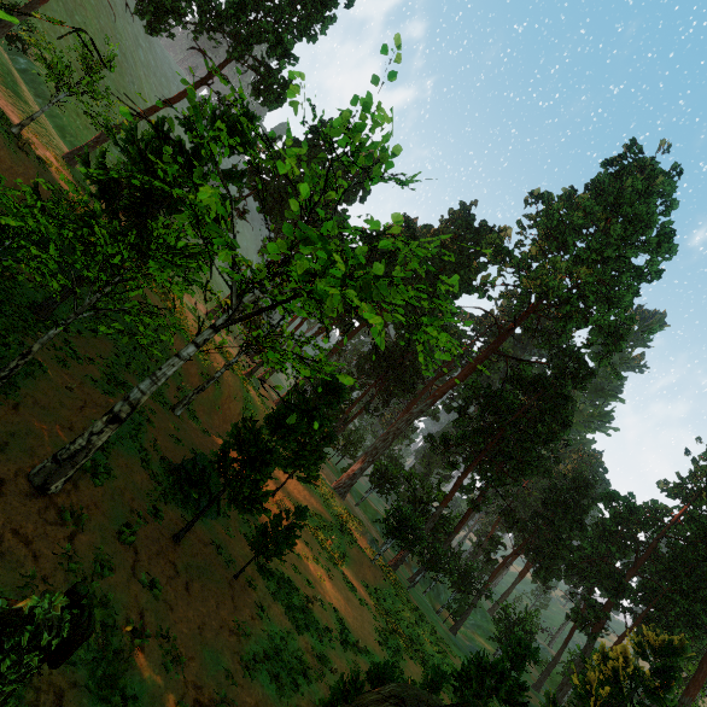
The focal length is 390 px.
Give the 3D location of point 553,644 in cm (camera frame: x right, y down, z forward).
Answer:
(3508, 5123, 6946)

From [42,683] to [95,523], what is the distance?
4391 mm

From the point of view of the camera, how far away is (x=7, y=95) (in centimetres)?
2750

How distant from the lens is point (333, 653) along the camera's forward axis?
54.8 feet

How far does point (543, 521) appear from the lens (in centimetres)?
4898

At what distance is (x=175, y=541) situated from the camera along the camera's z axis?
13602mm

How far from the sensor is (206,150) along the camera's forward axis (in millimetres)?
9905

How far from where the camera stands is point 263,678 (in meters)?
11.8

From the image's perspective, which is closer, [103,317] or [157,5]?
[103,317]

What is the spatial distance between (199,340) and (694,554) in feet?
179

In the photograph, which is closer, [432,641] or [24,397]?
[24,397]

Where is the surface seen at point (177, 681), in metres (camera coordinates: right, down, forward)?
(-4.25, 7.90, 9.38)

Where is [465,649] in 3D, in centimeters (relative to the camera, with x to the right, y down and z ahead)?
(1069, 2846, 3782)

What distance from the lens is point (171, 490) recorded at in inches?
632

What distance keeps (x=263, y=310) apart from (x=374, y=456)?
3244 cm

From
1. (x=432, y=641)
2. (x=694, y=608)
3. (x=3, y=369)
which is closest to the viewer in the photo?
(x=3, y=369)

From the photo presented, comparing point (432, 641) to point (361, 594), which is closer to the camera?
point (361, 594)

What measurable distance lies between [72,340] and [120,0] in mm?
90702

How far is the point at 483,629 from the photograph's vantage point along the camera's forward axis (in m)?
54.0

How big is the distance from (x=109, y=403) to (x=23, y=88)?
33.0 metres

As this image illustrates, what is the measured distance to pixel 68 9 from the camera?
155 feet

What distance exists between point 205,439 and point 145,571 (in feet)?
45.4

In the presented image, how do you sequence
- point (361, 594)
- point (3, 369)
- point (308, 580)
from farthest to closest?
point (361, 594), point (308, 580), point (3, 369)
